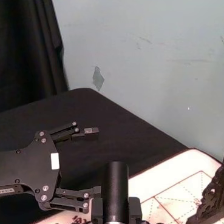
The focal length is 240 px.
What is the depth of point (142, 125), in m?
0.534
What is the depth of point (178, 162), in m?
0.422
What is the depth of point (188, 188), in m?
0.372
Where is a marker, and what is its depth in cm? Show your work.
Pixel: (117, 185)
Opposite edges: (103, 207), (127, 207)
Apparent size = 127 - 103 = 24 px
Actual size: about 1.6 cm
Depth = focal length * actual size / apparent size = 240 * 1.6 / 24 = 16.0 cm
